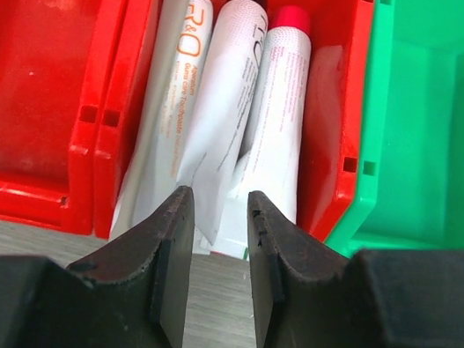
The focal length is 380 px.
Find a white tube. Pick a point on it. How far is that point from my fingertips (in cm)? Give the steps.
Where the fingertips would meet: pixel (219, 200), depth ≈ 14.9 cm
White tube: pixel (234, 55), depth ≈ 20.6 cm
Ahead = object depth − fingertip depth = 20.6 − 14.9 = 5.7 cm
Right of the fingertips ≈ 0.8 cm
Down from the fingertips ≈ -7.1 cm
Straight-line distance = √(ahead² + right² + down²) = √(5.7² + 0.8² + (-7.1)²) = 9.1 cm
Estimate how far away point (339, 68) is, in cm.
20.0
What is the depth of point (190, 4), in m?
0.220
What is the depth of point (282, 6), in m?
0.248
